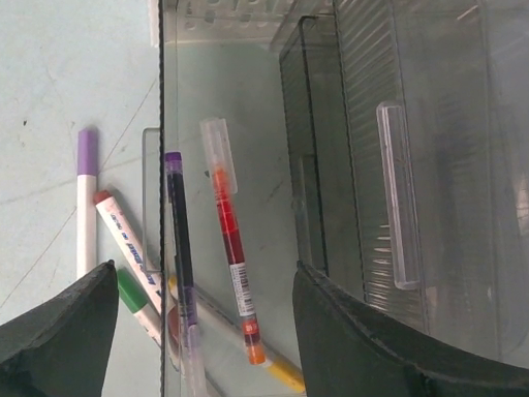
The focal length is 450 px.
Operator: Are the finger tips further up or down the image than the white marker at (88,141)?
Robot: down
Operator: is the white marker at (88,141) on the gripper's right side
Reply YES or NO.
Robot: NO
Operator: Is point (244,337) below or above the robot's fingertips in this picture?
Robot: below
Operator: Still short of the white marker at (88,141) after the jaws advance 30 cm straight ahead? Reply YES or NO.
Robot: NO
